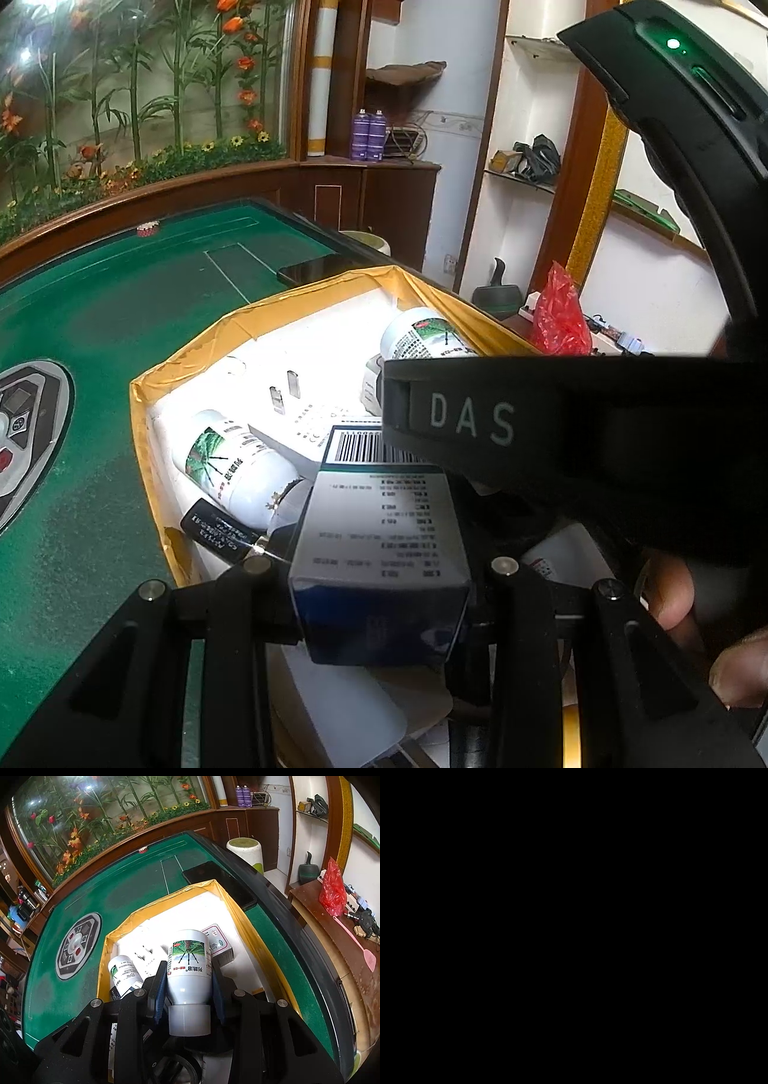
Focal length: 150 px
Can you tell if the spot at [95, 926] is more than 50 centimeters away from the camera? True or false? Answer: false
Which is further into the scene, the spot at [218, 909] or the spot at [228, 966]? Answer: spot at [218, 909]
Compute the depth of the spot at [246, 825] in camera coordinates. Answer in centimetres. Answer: 92.8
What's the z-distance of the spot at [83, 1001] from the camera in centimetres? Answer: 18.3
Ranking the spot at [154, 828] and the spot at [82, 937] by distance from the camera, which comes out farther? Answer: spot at [154, 828]
